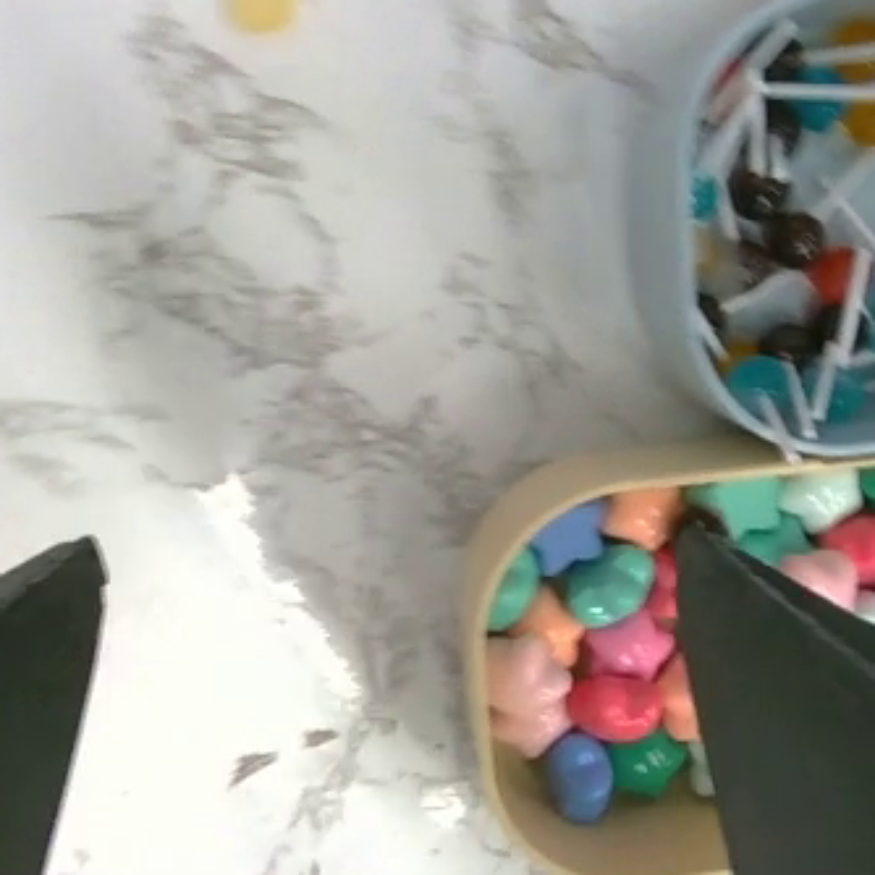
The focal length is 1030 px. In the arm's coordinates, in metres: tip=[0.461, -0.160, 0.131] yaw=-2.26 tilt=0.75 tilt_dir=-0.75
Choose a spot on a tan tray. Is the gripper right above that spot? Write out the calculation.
Tan tray: at (664, 842)
Spot straight below the gripper: (369, 445)
Offset right in the picture ≈ 0.073 m
Offset up in the picture ≈ -0.100 m
Picture right, in the arm's axes = (cos(yaw), sin(yaw)) = (cos(-2.26), sin(-2.26)) = (-0.636, -0.772)
Picture up, in the arm's axes = (-sin(yaw), cos(yaw)) = (0.772, -0.636)
Move = offset right × picture right + offset up × picture up = 0.073 × (-0.636, -0.772) + (-0.100) × (0.772, -0.636) = (-0.124, 0.007) m
Goal = tip + move = (0.461, -0.160) + (-0.124, 0.007) = (0.337, -0.153) m
Distance to move = √((-0.124)² + 0.007²) = 0.124 m
Lined up (within 0.02 m)? 0.124 ≥ 0.02, so no
